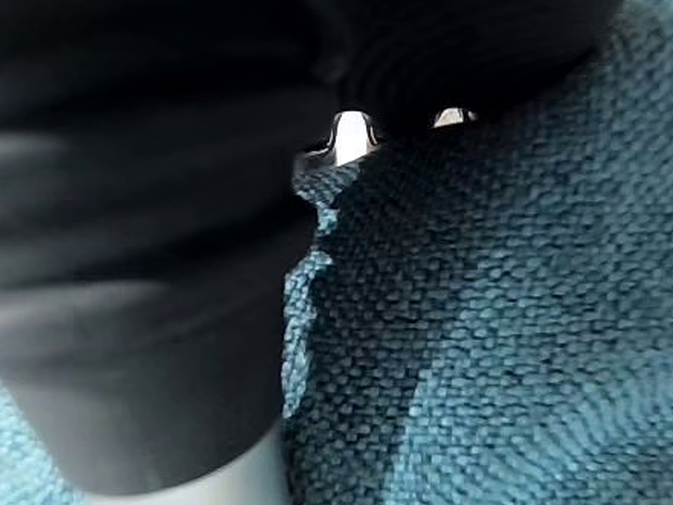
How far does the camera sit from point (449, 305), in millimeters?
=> 81 millimeters
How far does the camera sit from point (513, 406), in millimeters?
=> 77 millimeters
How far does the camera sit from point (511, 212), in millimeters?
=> 86 millimeters
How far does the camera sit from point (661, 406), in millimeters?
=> 80 millimeters
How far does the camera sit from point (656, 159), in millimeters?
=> 86 millimeters
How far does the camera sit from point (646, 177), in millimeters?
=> 86 millimeters
